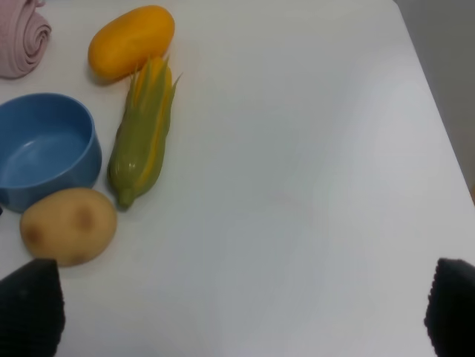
If the toy corn cob seen at x=142, y=134 were pushed sideways until it fit snugly against the potato seen at x=69, y=225, which way would it travel in the photo, left or right?
Answer: left
If the gripper ignored the item closer to the image's top edge, which of the toy corn cob seen at x=142, y=134 or the potato seen at x=69, y=225 would it pick?
Answer: the potato
If someone pokes the right side of the toy corn cob seen at x=142, y=134 from the camera's perspective, does it slide closer or farther with respect to the potato seen at x=69, y=225?
Answer: closer
